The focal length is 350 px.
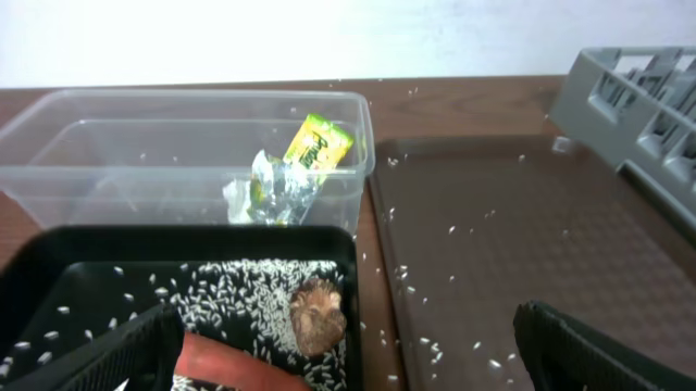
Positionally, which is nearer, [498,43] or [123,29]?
[123,29]

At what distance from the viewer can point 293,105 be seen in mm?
372

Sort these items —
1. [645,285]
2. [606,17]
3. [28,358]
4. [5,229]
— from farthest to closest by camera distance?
[606,17], [5,229], [645,285], [28,358]

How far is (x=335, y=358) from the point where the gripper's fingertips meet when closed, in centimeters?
19.1

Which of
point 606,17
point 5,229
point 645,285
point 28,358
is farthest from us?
point 606,17

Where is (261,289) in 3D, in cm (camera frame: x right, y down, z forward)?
(-7.7, 8.1, 30.5)

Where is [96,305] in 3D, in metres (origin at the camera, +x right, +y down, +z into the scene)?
(-0.210, 0.091, 0.289)

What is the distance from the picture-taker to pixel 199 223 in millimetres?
306

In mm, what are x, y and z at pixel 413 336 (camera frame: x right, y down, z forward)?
(50, 111, 279)

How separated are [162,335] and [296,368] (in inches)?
7.71

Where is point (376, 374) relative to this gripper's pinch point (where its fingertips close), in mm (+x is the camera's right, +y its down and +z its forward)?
(20, 98, 163)

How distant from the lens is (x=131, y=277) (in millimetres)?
309

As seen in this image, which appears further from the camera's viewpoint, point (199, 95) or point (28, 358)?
point (199, 95)

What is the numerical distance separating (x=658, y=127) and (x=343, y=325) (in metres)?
0.397

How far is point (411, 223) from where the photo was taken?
1.205 ft

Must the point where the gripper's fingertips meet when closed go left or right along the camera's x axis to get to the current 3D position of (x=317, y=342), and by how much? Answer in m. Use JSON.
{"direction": "left", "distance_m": 0.023}

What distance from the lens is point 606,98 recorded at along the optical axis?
44.3 centimetres

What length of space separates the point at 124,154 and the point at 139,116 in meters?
0.057

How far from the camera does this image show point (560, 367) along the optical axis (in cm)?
7.8

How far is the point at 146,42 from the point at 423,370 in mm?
582

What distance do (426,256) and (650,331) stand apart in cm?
18.9

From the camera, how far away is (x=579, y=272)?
1.078 feet

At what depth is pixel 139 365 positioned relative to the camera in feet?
0.254

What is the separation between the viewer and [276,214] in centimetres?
30.4

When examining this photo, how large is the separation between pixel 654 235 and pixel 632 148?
0.339 feet

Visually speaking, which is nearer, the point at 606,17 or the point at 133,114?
the point at 133,114

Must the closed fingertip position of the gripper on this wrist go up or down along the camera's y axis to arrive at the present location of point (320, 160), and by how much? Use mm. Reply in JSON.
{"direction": "up", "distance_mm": 71}
